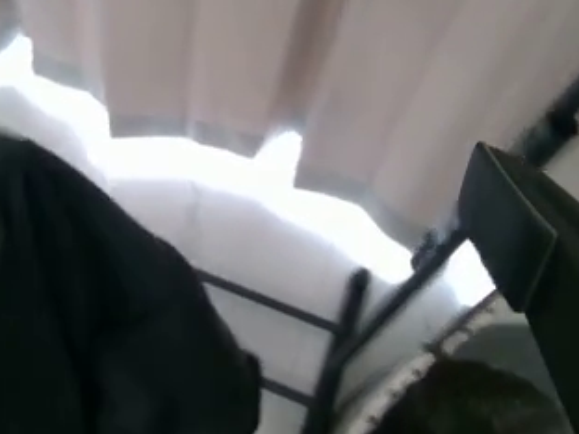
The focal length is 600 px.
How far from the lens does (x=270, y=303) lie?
1.109 m

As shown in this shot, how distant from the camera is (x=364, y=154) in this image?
44.81 inches

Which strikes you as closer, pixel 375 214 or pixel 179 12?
pixel 179 12

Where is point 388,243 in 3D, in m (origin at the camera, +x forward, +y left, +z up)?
(1.199, -0.183, -0.049)

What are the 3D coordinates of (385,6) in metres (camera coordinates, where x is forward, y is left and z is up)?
(0.875, -0.134, 0.302)

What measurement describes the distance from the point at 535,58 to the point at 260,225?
1.793 feet

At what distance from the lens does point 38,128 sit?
1173 millimetres

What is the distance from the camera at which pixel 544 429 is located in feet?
3.260

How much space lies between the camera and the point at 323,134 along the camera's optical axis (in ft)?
3.700

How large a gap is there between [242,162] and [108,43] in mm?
351

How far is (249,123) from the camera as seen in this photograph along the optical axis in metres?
1.153

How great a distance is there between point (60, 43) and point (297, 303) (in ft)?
2.267

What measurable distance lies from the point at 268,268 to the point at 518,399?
451mm

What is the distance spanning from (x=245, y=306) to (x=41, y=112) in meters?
0.585

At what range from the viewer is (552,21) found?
0.821 m

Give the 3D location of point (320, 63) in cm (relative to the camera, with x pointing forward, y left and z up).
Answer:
(100.0, -4.7, 25.3)

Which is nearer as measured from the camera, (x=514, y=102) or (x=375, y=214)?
(x=514, y=102)

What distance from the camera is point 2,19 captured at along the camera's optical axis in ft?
3.756

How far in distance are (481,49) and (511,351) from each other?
16.72 inches

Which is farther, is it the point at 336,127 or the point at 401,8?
the point at 336,127

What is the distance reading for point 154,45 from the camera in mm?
1044
